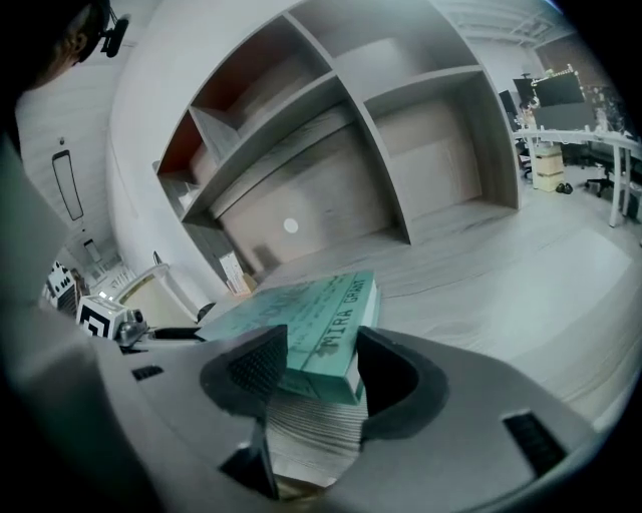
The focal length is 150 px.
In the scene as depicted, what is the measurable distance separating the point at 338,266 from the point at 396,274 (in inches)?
5.41

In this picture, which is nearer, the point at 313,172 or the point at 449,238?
the point at 449,238

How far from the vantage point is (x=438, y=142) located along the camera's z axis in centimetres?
24.6

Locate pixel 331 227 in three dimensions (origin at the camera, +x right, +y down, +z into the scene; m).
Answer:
(0.029, -0.077, 0.430)

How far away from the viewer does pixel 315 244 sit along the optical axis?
0.47 metres

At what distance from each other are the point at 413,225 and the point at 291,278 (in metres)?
0.34

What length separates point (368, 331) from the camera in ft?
0.28

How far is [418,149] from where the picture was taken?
0.27m

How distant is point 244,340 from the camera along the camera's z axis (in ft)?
0.23

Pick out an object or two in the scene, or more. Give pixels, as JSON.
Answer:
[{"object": "book", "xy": [312, 321]}]

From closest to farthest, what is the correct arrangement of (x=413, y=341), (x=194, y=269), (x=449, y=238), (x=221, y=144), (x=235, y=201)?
(x=413, y=341) → (x=449, y=238) → (x=221, y=144) → (x=235, y=201) → (x=194, y=269)

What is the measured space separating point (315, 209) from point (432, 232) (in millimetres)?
295

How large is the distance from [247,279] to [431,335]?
48.1 cm

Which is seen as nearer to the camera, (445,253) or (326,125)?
(445,253)

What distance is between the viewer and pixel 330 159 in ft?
1.10

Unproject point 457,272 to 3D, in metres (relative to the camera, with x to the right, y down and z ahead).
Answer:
(0.181, 0.023, 0.161)

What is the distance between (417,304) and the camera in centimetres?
16.0

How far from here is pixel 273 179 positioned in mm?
397
